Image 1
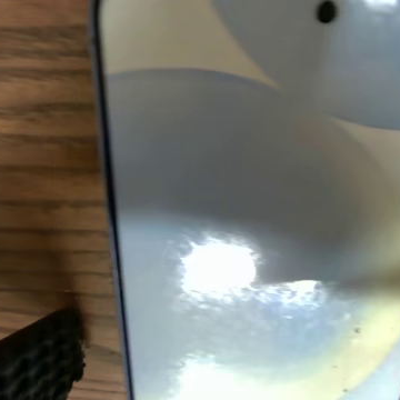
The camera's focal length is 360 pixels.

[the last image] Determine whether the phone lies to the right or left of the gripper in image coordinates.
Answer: Right.
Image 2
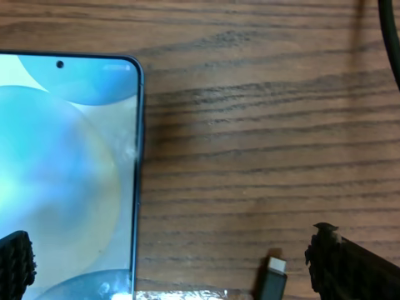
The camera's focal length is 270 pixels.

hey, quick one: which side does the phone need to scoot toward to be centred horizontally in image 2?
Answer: Right.
